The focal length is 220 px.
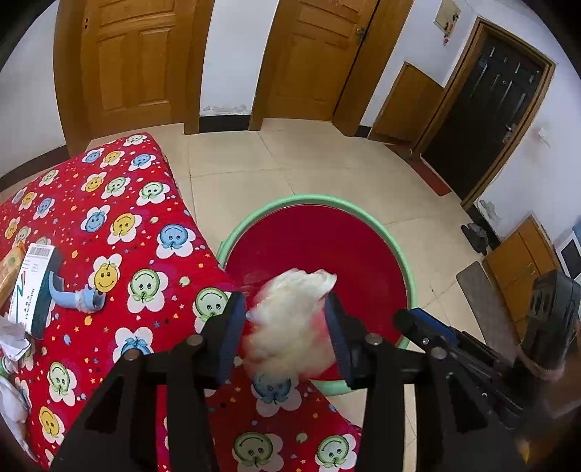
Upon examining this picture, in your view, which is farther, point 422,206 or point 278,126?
point 278,126

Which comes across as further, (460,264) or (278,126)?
(278,126)

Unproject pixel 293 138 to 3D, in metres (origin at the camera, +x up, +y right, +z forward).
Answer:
(0.742, 0.043, 1.512)

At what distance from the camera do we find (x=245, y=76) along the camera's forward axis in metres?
1.087

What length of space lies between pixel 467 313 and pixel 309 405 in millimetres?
1349

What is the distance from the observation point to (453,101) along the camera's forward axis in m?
1.538

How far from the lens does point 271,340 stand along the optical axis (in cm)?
13.3

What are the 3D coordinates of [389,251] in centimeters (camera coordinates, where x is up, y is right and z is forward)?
(-1.5, 13.9, 28.5)

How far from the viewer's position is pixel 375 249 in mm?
306

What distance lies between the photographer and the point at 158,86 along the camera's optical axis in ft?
3.370

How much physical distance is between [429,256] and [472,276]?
466 mm

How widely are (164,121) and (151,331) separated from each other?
1642 mm

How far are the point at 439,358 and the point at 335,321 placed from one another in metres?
0.050

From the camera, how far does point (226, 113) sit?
126.3 centimetres

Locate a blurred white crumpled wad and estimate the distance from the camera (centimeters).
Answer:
[291, 323], 13.5 centimeters

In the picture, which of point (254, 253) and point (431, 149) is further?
point (431, 149)

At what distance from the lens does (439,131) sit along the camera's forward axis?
1.833m

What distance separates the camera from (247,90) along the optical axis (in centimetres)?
117.7
